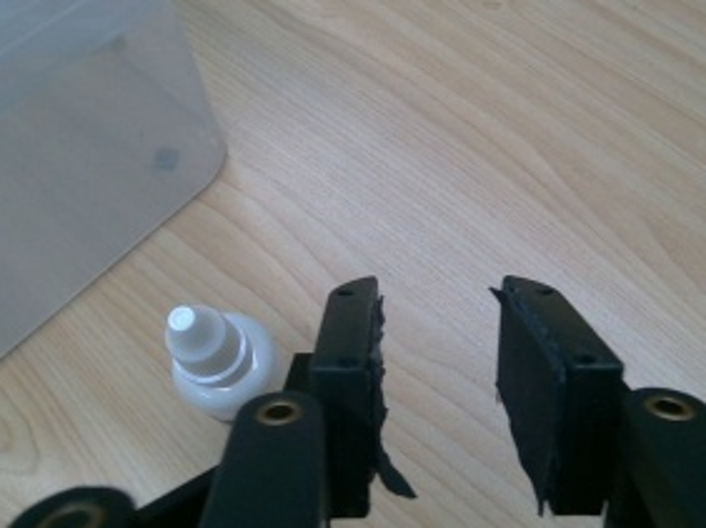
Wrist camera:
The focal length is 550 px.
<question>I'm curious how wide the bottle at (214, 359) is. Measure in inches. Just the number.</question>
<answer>1</answer>
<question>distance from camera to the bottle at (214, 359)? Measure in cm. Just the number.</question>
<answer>14</answer>
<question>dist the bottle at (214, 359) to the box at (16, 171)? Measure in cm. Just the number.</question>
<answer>9</answer>
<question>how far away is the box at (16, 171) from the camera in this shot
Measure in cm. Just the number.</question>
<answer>16</answer>
